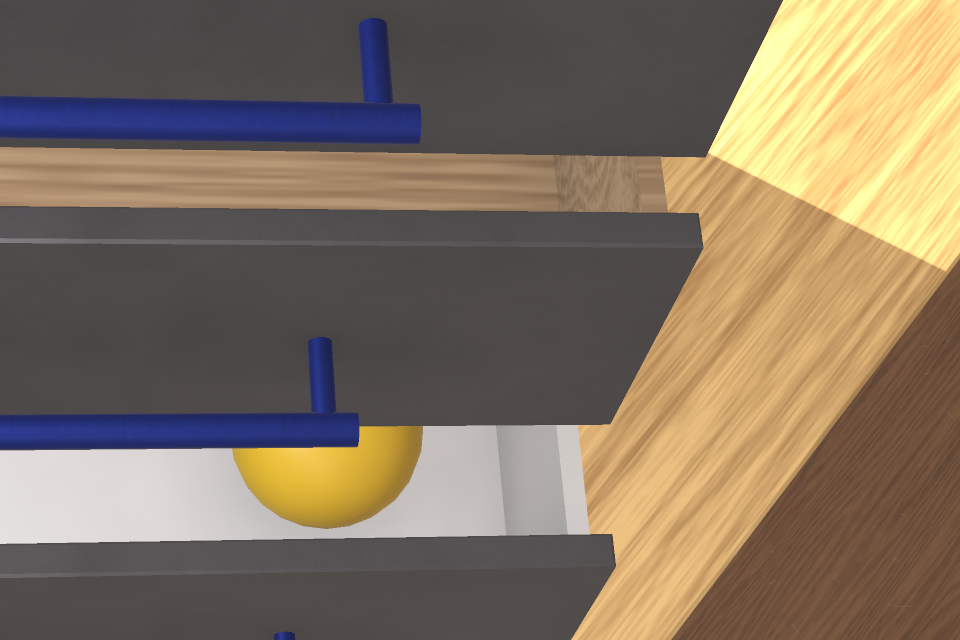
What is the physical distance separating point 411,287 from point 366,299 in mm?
15

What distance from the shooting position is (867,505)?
75.46 inches

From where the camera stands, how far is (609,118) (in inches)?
26.43

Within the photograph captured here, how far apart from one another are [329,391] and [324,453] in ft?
0.508

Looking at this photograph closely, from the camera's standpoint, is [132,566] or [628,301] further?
[132,566]

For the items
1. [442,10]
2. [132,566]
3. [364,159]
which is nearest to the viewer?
[442,10]

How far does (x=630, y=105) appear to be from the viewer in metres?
0.666

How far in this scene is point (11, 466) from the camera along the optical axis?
36.21 inches

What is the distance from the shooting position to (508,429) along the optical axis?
3.076 feet

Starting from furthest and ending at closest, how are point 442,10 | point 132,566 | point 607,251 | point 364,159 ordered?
point 364,159
point 132,566
point 607,251
point 442,10

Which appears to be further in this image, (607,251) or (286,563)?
(286,563)

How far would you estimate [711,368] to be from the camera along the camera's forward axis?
1170mm

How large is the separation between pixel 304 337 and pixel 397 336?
0.029m

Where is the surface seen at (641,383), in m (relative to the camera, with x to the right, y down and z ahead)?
(0.080, 0.032, 1.160)

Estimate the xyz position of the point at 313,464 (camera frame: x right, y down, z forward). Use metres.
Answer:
(-0.062, 0.054, 0.876)

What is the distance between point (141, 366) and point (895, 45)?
658 millimetres

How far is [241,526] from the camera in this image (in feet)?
3.033

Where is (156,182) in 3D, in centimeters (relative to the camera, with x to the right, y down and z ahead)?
(-11.4, -4.9, 82.4)

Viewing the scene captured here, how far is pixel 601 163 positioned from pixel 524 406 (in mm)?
86

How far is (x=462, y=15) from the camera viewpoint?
0.617m

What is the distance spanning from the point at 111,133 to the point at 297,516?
33.0 cm

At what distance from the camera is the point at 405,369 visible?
0.758m
